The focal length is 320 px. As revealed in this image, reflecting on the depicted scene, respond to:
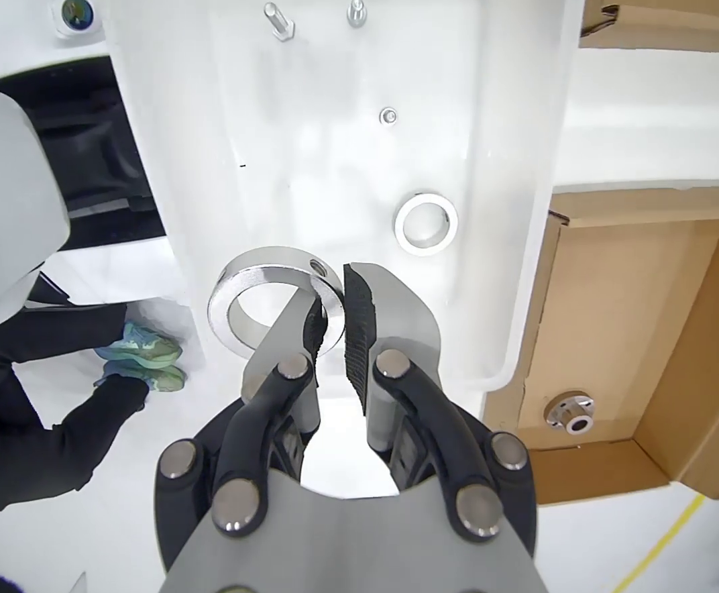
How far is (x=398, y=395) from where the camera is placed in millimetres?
83

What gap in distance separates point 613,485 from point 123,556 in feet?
9.033

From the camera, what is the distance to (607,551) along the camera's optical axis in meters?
1.646

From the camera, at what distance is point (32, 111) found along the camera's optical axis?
0.508 meters

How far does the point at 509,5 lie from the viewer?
190mm

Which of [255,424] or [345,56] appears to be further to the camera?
[345,56]

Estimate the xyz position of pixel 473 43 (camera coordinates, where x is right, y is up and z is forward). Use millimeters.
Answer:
(74, 168, 201)

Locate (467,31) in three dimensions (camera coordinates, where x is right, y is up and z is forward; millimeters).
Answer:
(69, 174, 197)

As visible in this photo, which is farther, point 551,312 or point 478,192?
point 551,312

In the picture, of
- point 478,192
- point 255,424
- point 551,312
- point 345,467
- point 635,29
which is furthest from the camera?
point 345,467

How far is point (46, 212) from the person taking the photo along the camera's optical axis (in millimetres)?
281

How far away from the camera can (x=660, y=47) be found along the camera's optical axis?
194mm

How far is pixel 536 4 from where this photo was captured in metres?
0.190

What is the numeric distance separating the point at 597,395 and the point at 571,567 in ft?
6.977

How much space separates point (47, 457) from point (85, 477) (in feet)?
0.323

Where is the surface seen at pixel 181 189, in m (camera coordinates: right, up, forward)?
(-0.096, 0.056, 0.169)

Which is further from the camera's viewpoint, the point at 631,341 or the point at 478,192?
the point at 631,341

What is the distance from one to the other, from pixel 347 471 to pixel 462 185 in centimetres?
36.2

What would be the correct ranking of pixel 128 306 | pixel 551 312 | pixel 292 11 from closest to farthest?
pixel 292 11 → pixel 551 312 → pixel 128 306

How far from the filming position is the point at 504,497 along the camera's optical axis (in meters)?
0.064

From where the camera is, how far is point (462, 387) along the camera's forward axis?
0.720ft

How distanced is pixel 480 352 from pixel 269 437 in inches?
7.94

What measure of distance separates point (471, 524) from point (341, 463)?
1.272 ft
